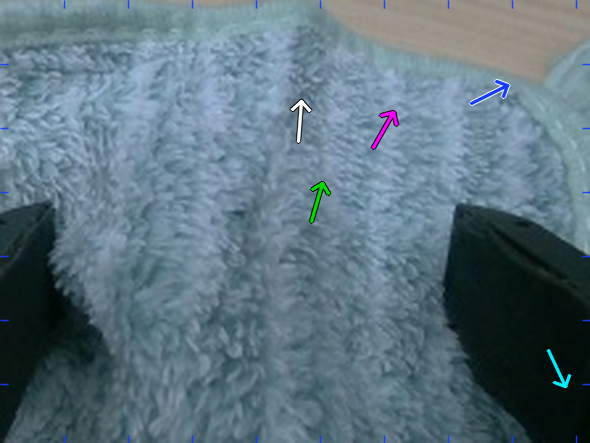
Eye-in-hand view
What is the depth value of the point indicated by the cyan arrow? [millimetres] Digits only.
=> 76
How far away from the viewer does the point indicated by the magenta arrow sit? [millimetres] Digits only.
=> 133
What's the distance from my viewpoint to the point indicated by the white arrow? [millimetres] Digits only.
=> 125
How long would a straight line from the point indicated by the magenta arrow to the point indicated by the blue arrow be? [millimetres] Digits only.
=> 31
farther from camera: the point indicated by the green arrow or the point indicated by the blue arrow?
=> point indicated by the blue arrow
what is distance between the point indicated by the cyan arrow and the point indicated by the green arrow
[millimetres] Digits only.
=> 50
